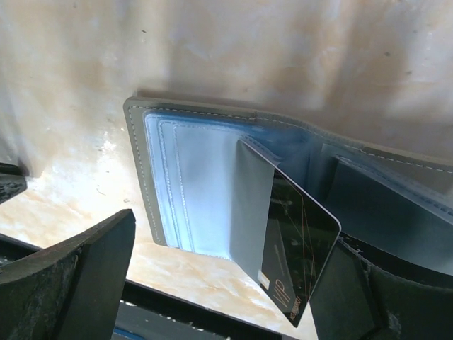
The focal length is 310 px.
Suppose the black credit card near 302,227 slid a tiny bit left within the picture. Would its on-screen distance from the wallet near 425,210 grow?
yes
A card covers exactly one half of the image, right or left. Which half must it be if the wallet near 425,210 is showing?
left
To centre the black credit card near 302,227, which direction would be productive to pan, right or left?
right
